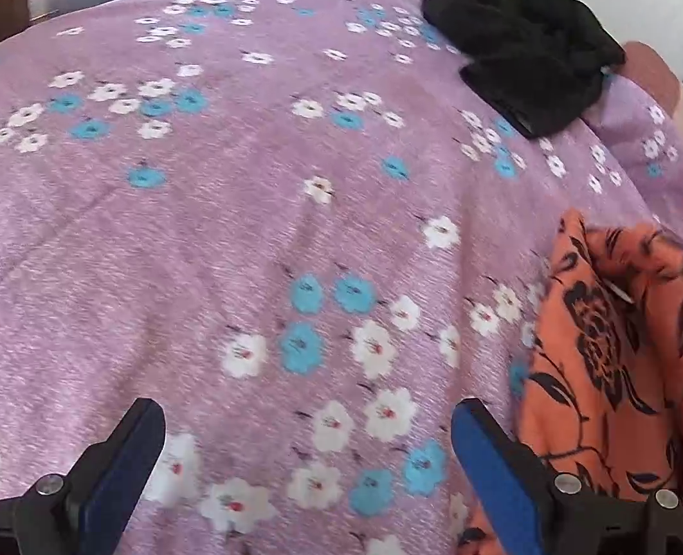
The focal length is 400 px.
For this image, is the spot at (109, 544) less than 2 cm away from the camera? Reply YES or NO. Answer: NO
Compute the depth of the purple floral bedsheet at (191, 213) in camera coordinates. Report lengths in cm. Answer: 18.2
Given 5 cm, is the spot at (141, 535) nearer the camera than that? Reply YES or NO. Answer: NO
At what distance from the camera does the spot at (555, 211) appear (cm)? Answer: 31.4
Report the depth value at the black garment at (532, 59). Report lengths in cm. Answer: 37.6
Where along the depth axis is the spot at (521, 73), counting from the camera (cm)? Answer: 38.2
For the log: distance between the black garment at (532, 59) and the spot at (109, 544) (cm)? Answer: 52.5
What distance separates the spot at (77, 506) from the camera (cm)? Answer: 5.4
